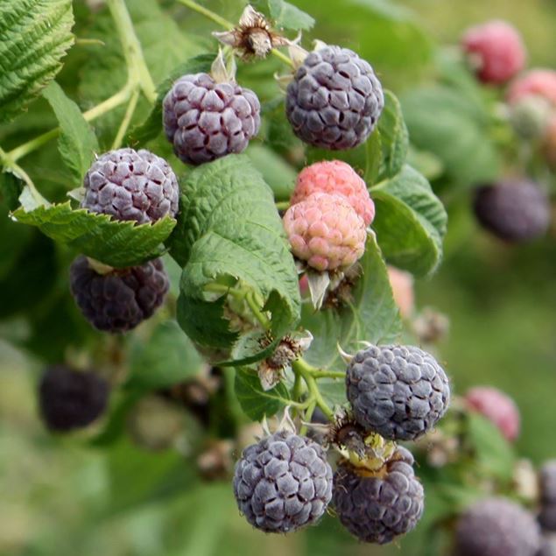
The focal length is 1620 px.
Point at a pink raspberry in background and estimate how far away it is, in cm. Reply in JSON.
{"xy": [335, 186], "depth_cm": 23.2}
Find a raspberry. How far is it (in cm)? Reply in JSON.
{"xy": [283, 482], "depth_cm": 22.0}
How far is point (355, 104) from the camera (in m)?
0.235
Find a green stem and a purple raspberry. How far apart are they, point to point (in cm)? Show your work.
Green stem: pixel (86, 116), depth ≈ 24.6 cm
Purple raspberry: pixel (334, 99), depth ≈ 23.5 cm
Gap in the image plane ≈ 3.7 cm
Depth gap = 24.6 − 23.5 = 1.1 cm
Total distance = √(gap in the image plane² + depth gap²) = √(3.7² + 1.1²) = 3.9 cm
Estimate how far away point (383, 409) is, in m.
0.220
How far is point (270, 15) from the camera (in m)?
0.241
